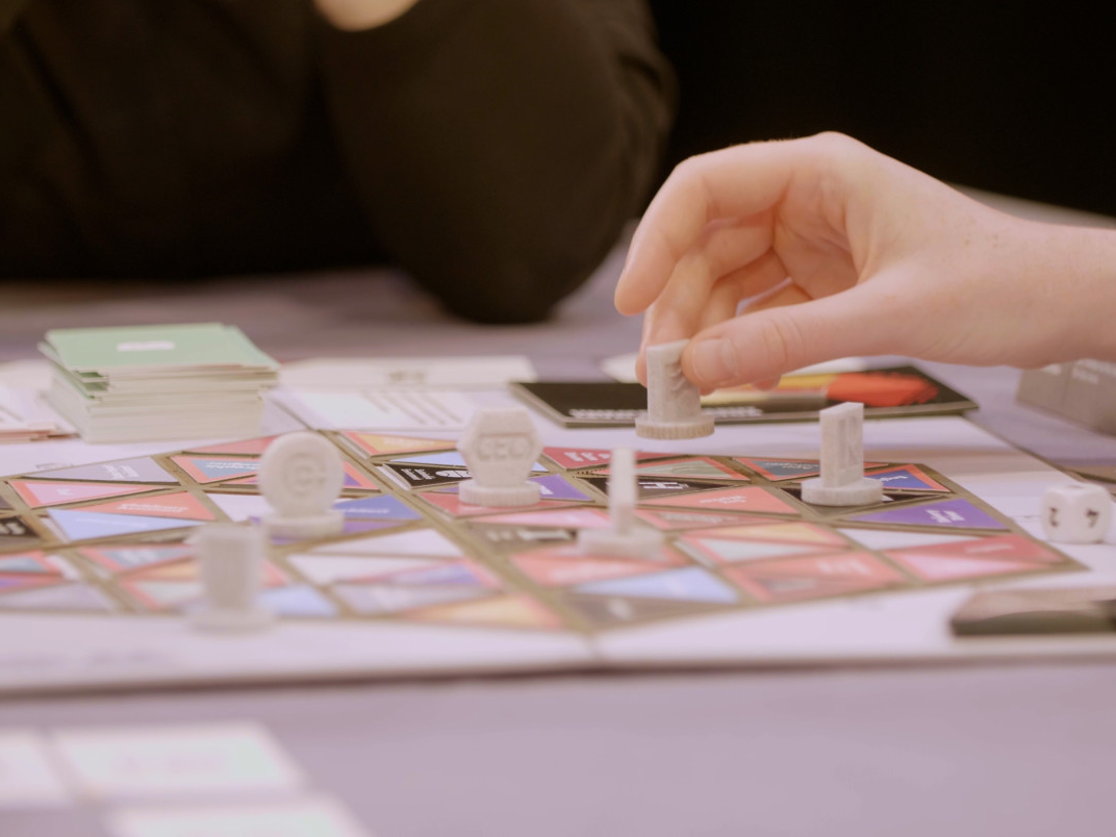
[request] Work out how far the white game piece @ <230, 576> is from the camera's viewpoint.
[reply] about 2.3 ft
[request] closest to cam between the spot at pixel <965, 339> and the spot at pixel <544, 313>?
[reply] the spot at pixel <965, 339>
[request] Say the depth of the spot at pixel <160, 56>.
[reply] about 4.3 ft
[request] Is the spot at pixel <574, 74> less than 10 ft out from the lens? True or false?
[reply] true
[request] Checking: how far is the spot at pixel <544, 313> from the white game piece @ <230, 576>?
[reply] about 1.9 ft
